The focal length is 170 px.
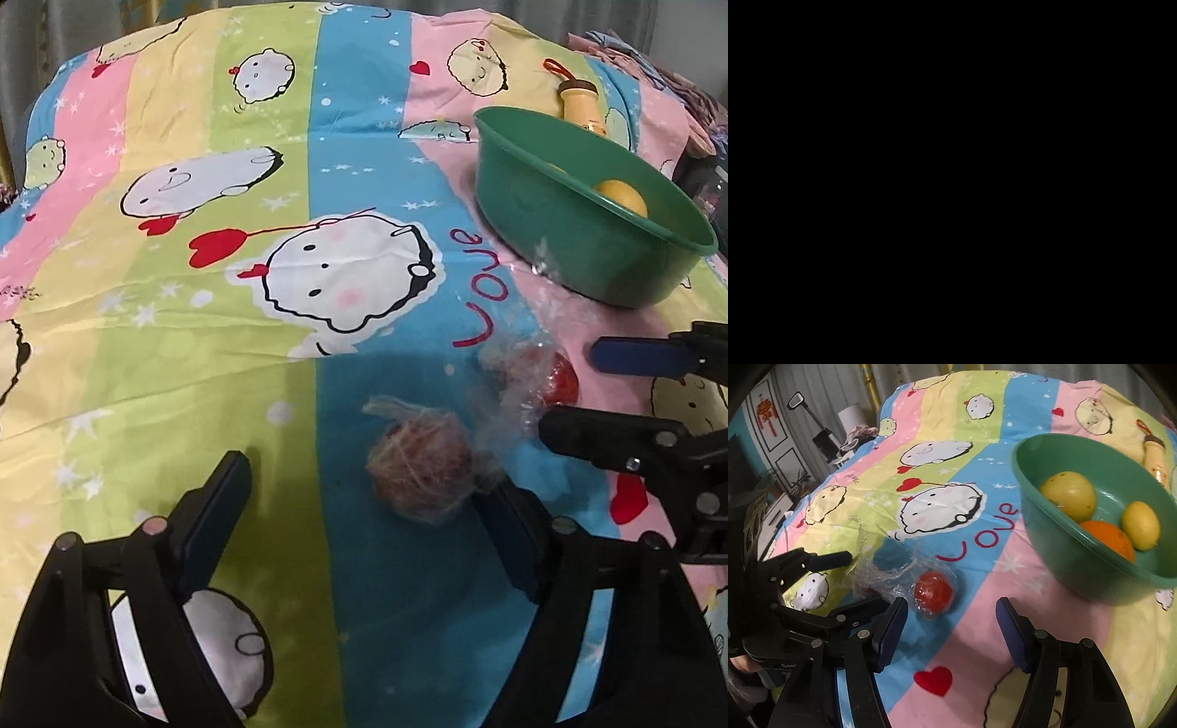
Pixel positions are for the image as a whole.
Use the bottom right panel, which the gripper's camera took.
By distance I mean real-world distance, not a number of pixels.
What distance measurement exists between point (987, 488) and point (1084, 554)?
0.550ft

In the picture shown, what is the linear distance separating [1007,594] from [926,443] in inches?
16.31

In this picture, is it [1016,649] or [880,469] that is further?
[880,469]

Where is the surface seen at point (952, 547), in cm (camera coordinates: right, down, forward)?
(0.1, -0.8, 16.8)

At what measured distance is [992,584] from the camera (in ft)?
0.45

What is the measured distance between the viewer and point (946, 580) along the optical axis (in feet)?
0.41

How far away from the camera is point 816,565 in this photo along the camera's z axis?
143 mm

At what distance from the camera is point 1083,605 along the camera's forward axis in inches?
4.19

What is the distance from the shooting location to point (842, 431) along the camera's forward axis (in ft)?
3.13

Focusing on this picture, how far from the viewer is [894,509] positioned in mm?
225

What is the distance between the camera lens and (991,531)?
0.561ft

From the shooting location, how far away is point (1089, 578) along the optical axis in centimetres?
8.1

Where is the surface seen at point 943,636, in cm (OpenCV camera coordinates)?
(-0.6, 6.1, 12.0)

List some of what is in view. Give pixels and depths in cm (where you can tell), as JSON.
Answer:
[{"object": "large yellow-green fruit", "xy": [1069, 495], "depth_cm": 12.7}, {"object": "striped cartoon-print cloth", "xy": [958, 456], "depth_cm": 29.1}, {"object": "lemon", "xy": [1140, 525]}, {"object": "red tomato-like fruit", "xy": [935, 592], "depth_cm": 11.8}, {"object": "green bowl", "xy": [1059, 560], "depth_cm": 10.1}, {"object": "clear plastic bag", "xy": [891, 571]}]

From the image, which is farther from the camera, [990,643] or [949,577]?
[949,577]

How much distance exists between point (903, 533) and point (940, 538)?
0.157 feet

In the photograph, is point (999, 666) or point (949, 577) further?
point (949, 577)

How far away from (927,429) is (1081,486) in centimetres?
45.7
